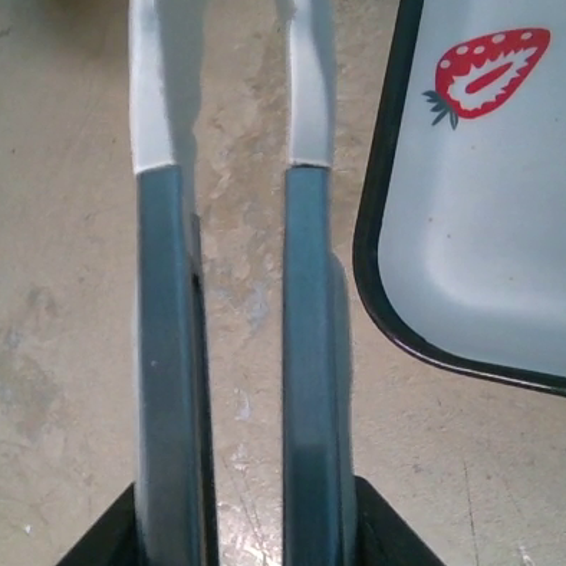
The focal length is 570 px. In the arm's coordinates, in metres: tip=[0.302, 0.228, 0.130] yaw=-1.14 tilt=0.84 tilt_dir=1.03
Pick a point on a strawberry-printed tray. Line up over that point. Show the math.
Strawberry-printed tray: at (529, 242)
Going straight down, the gripper lands at: (248, 505)
Gap right in the picture ≈ 0.036 m
Gap up in the picture ≈ 0.071 m
Picture right, in the arm's axes = (cos(yaw), sin(yaw)) = (cos(-1.14), sin(-1.14)) = (0.418, -0.909)
Picture up, in the arm's axes = (-sin(yaw), cos(yaw)) = (0.909, 0.418)
Move = gap right × picture right + gap up × picture up = 0.036 × (0.418, -0.909) + 0.071 × (0.909, 0.418) = (0.080, -0.003) m
Target = tip + move = (0.302, 0.228) + (0.080, -0.003) = (0.382, 0.225) m
Length of the move = √(0.080² + (-0.003)²) = 0.080 m
Lined up to begin with (within 0.02 m)? 0.080 ≥ 0.02, so no
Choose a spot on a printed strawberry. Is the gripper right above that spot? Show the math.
Printed strawberry: at (480, 72)
Going straight down, the gripper lands at: (248, 505)
Gap right in the picture ≈ 0.026 m
Gap up in the picture ≈ 0.136 m
Picture right, in the arm's axes = (cos(yaw), sin(yaw)) = (cos(-1.14), sin(-1.14)) = (0.418, -0.909)
Picture up, in the arm's axes = (-sin(yaw), cos(yaw)) = (0.909, 0.418)
Move = gap right × picture right + gap up × picture up = 0.026 × (0.418, -0.909) + 0.136 × (0.909, 0.418) = (0.134, 0.033) m
Target = tip + move = (0.302, 0.228) + (0.134, 0.033) = (0.436, 0.261) m
Length of the move = √(0.134² + 0.033²) = 0.138 m
Lined up (within 0.02 m)? 0.138 ≥ 0.02, so no
